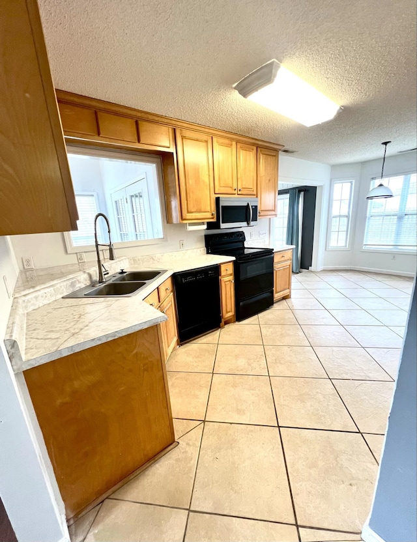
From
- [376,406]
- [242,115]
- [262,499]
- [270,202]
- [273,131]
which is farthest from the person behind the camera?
[270,202]

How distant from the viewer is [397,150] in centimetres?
389

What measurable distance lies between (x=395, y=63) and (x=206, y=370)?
2.93m

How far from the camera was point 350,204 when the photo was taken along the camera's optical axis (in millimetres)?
5023

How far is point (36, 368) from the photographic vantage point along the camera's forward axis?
0.82 m

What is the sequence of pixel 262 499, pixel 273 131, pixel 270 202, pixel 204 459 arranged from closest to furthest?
pixel 262 499 → pixel 204 459 → pixel 273 131 → pixel 270 202

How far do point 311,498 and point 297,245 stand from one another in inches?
199

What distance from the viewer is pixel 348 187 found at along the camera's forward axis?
16.4ft

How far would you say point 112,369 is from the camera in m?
1.00

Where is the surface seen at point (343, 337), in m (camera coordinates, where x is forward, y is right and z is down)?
(2.42, 1.57, 0.78)

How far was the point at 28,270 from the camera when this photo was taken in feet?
6.20

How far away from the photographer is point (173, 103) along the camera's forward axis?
6.32ft

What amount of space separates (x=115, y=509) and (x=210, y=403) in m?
0.77

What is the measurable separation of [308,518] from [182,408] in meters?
0.92

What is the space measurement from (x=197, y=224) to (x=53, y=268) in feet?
5.43

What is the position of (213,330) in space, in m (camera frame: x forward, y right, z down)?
(2.67, 0.06, 0.77)

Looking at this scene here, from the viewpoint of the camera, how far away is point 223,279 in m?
2.63

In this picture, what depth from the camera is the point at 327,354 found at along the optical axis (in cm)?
214

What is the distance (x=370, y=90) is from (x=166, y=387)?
3016 mm

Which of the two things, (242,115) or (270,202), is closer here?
(242,115)

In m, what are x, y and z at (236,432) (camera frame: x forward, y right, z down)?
(1.38, 0.19, 1.07)

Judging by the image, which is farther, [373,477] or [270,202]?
[270,202]

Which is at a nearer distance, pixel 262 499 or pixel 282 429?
pixel 262 499
